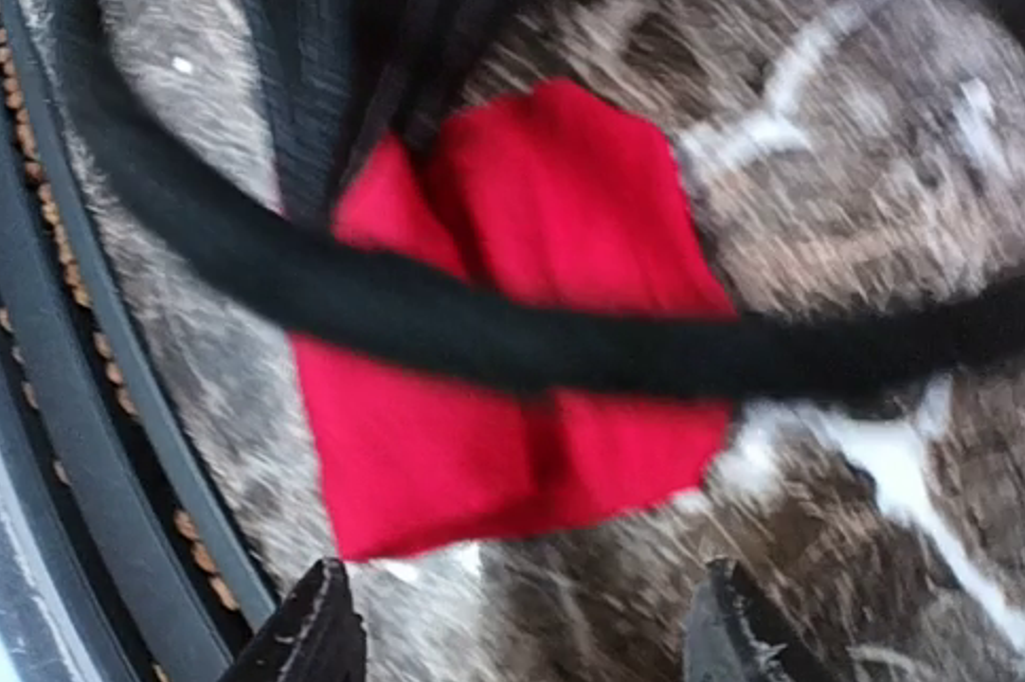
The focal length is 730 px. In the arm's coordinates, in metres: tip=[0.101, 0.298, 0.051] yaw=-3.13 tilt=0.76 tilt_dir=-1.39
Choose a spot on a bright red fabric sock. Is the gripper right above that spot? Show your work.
Bright red fabric sock: pixel (545, 198)
Where the gripper would land: (569, 518)
Error right in the image ≈ -0.004 m
Error up in the image ≈ 0.057 m
Image right, in the arm's axes = (cos(yaw), sin(yaw)) = (cos(-3.13), sin(-3.13)) = (-1.000, -0.012)
Image up, in the arm's axes = (-sin(yaw), cos(yaw)) = (0.012, -1.000)
Move = error right × image right + error up × image up = -0.004 × (-1.000, -0.012) + 0.057 × (0.012, -1.000) = (0.005, -0.057) m
Target = tip + move = (0.101, 0.298) + (0.005, -0.057) = (0.106, 0.241) m
Distance to move = √(0.005² + (-0.057)²) = 0.057 m
Lined up (within 0.02 m)? 0.057 ≥ 0.02, so no
